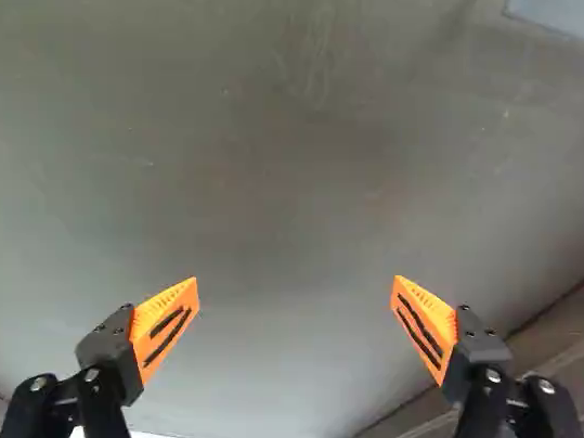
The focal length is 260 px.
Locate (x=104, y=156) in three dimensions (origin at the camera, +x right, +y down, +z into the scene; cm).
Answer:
(-12.0, -4.0, 16.5)

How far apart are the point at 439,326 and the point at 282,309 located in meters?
0.156

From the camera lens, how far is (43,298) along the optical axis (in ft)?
0.918

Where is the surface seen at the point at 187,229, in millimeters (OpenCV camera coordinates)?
(-80, 8, 198)

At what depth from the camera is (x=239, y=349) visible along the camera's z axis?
1.028 ft

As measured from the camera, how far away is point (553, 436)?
8.1 centimetres

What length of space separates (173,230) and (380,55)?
0.176 m

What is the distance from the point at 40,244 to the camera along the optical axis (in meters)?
0.223

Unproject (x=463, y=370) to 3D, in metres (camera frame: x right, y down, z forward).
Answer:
(0.074, 0.066, 0.110)

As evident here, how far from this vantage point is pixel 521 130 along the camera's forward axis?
0.450 feet

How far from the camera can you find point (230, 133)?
0.491ft

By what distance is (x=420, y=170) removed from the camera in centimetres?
15.5

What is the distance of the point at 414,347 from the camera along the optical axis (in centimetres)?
28.5

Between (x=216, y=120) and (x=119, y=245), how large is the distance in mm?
146

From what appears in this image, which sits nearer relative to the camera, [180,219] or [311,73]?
[311,73]

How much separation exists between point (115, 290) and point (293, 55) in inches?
10.56

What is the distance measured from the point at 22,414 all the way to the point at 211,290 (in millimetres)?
159

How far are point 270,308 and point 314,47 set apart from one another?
0.217 m

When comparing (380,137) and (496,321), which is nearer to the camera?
(380,137)

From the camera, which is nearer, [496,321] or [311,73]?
[311,73]

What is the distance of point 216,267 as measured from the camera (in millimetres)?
222
